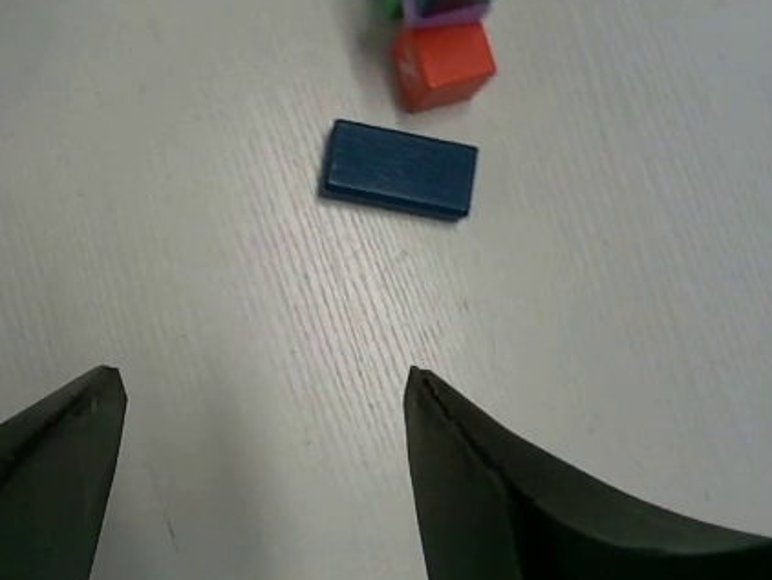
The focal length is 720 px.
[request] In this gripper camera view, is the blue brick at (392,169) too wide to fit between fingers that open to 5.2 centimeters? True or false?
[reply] False.
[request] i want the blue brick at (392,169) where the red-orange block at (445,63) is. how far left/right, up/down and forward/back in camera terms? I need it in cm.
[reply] Right by 1.9 centimeters, up by 3.9 centimeters and back by 1.1 centimeters.
